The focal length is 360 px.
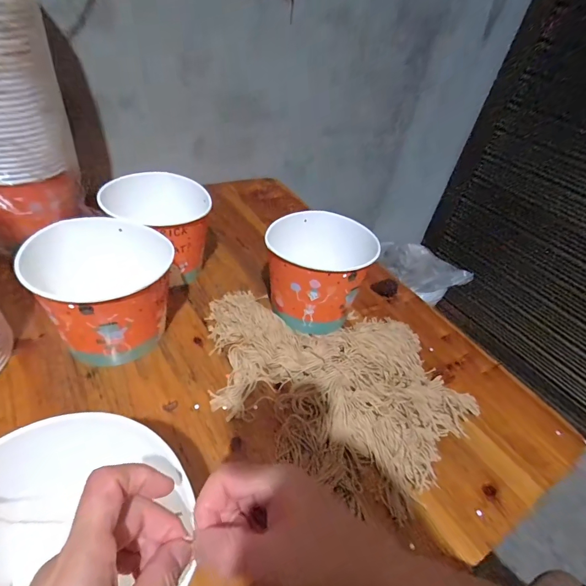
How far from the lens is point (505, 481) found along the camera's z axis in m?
0.425

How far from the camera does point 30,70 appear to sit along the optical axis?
47.3 cm

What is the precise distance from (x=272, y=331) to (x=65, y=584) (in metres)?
0.376

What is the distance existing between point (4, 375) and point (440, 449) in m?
0.542

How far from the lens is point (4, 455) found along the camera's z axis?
0.808ft

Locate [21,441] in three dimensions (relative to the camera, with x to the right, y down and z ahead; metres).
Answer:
(-0.192, 0.105, 0.253)

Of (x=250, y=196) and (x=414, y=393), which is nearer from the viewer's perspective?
(x=414, y=393)

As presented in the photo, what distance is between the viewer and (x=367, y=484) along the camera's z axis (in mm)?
392

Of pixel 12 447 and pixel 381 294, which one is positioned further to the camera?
pixel 381 294

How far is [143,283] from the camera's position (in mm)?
410

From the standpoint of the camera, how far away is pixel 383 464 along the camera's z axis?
40.6 centimetres

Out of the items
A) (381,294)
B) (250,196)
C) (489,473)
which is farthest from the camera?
(250,196)

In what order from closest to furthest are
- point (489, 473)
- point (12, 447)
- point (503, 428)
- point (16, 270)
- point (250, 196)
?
point (12, 447), point (16, 270), point (489, 473), point (503, 428), point (250, 196)

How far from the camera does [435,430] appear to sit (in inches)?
17.86

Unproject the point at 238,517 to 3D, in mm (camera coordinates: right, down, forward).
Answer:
(-35, 143, 228)

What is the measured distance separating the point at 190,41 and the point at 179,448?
0.731 meters

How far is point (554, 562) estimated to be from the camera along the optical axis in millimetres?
1033

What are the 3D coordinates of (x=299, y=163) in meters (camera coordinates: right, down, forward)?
(0.020, -0.385, 1.060)

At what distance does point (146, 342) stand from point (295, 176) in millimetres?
761

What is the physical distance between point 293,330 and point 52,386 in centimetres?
31.8

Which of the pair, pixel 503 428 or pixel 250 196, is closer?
pixel 503 428

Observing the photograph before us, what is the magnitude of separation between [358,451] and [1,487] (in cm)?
32.6

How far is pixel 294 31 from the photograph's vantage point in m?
0.805
